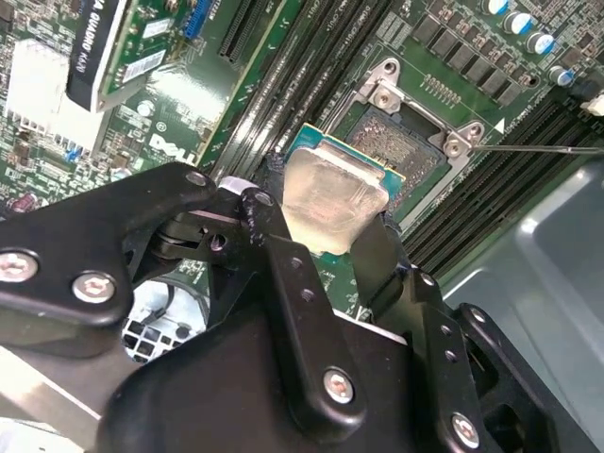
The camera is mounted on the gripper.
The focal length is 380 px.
Prompt: How far does point (x=226, y=403) lie from the point of view of this shot?
A) 5.7 cm
B) 8.9 cm
Response: A

Prompt: How far from the camera would you say point (x=552, y=229) is?
A) 6.3 cm
B) 3.5 cm
C) 20.4 cm
D) 11.4 cm
Response: C

Prompt: Measure how far point (x=488, y=285) and point (x=226, y=403) are from each other.
A) 12.7 cm
B) 20.5 cm
Response: B

